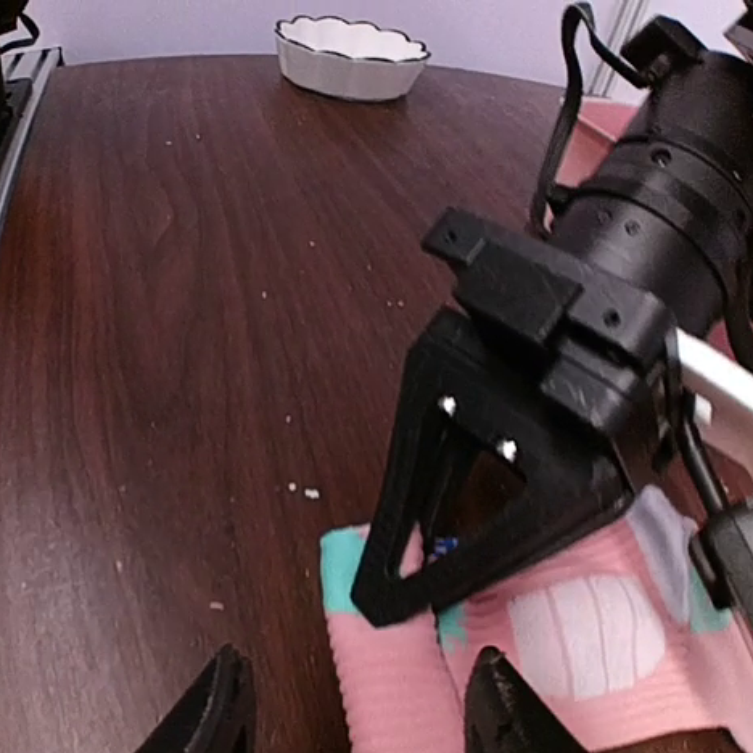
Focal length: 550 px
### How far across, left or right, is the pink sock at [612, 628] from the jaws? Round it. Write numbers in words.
right by eight centimetres

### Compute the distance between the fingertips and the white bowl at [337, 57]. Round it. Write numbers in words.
forty-three centimetres

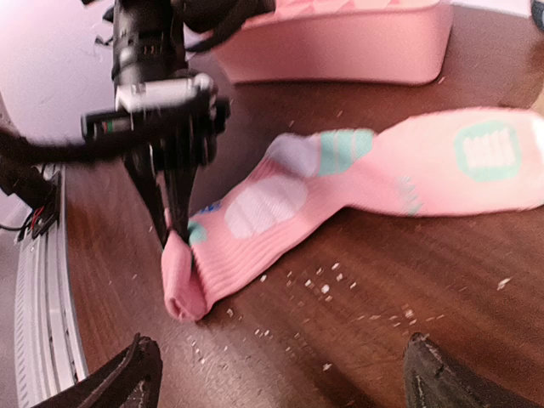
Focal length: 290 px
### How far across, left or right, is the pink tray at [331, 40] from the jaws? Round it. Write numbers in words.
right by five centimetres

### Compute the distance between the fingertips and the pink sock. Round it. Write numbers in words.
fifteen centimetres

